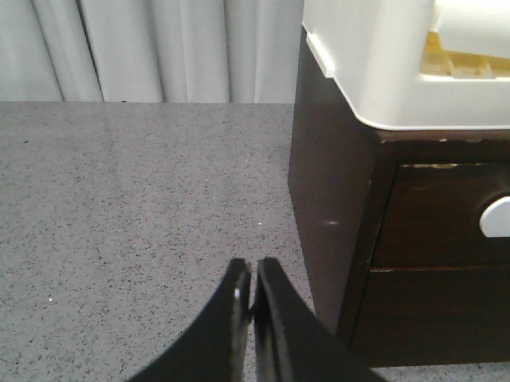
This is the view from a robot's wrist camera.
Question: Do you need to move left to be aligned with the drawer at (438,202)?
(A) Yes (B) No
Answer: (B) No

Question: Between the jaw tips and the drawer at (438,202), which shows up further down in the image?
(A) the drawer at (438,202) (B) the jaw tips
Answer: (B) the jaw tips

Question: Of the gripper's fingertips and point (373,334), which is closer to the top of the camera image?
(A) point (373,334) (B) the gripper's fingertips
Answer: (B) the gripper's fingertips

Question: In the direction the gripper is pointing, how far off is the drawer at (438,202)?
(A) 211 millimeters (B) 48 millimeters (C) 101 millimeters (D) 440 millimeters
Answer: (C) 101 millimeters

